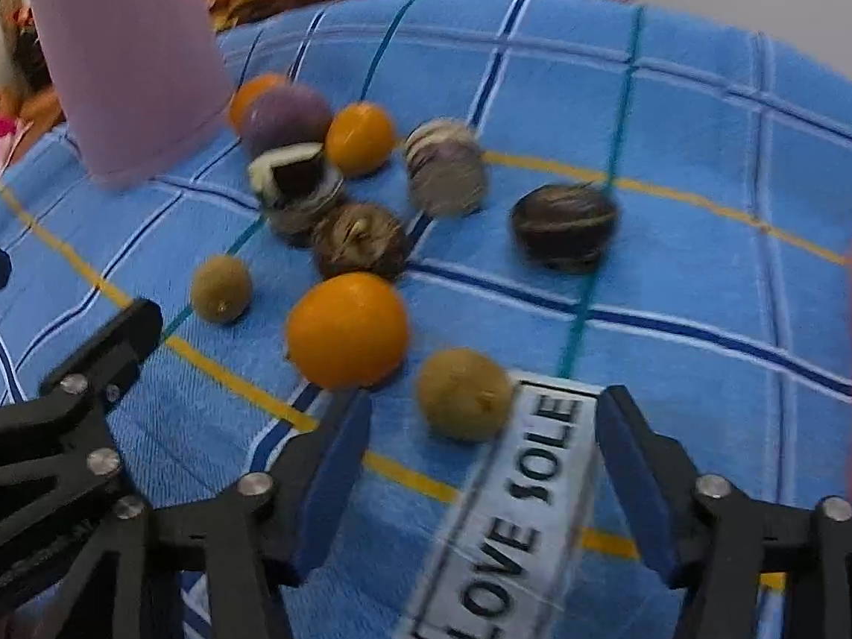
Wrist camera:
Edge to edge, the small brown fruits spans 2.8 centimeters.
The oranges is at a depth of 13.3 centimeters.
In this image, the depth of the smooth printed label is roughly 11.4 centimeters.
